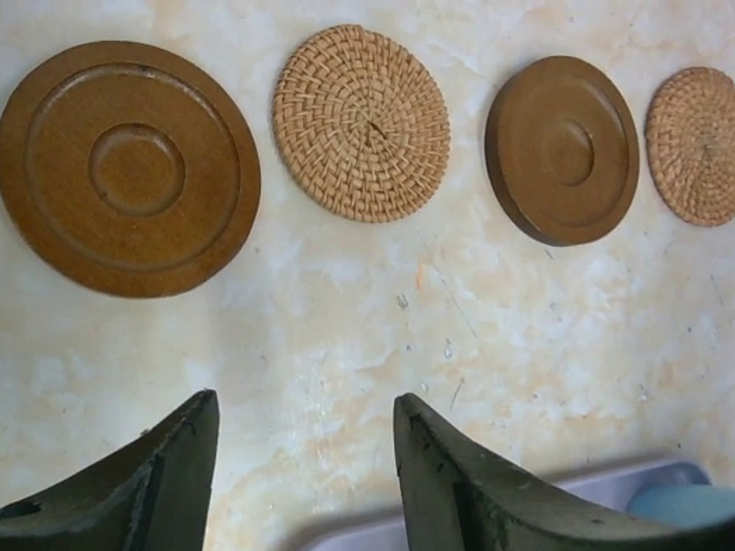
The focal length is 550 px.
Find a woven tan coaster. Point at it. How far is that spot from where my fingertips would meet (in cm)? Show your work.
Where the fingertips would meet: at (306, 408), depth ≈ 14.9 cm
Woven tan coaster: at (359, 108), depth ≈ 27.3 cm
Ahead = object depth − fingertip depth = 27.3 − 14.9 = 12.4 cm
Right of the fingertips ≈ 2.7 cm
Down from the fingertips ≈ -13.4 cm
Distance = √(ahead² + right² + down²) = √(12.4² + 2.7² + (-13.4)²) = 18.5 cm
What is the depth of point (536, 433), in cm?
32.3
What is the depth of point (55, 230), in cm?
22.1
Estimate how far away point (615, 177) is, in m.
0.33
